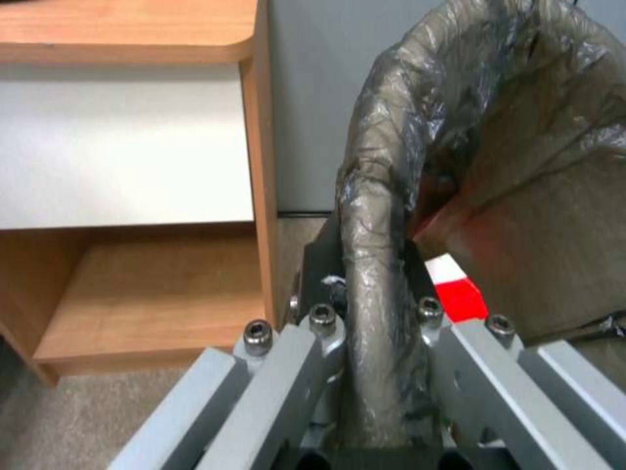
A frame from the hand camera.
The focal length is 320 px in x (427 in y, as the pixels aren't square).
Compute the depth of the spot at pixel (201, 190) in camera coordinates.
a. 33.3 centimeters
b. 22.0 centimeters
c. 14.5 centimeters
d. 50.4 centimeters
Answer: a.
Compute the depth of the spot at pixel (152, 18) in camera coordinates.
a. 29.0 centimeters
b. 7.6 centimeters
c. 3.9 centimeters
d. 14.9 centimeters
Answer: a.
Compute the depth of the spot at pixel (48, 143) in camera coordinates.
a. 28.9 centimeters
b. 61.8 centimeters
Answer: a.
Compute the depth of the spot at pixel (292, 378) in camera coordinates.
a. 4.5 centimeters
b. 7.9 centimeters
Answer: b.
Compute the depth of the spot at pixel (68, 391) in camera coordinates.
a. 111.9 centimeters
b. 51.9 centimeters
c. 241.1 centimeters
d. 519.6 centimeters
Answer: b.
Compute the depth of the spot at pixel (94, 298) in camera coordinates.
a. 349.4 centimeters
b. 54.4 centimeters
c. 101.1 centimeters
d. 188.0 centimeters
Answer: b.
